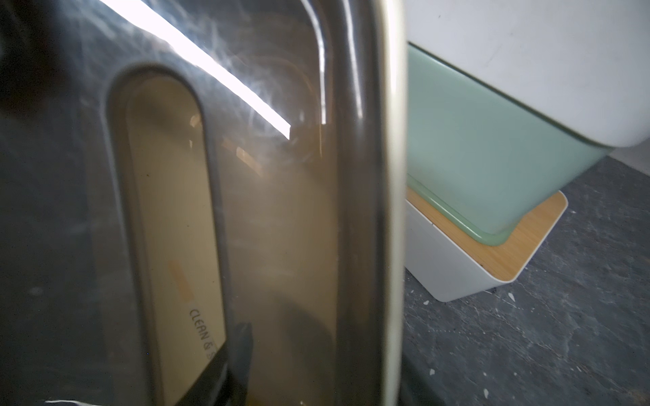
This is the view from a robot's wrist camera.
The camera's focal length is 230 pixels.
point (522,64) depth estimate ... 4.5 in
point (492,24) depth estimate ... 4.6 in
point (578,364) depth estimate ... 9.2 in
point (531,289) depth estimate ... 10.6 in
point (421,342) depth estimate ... 9.4 in
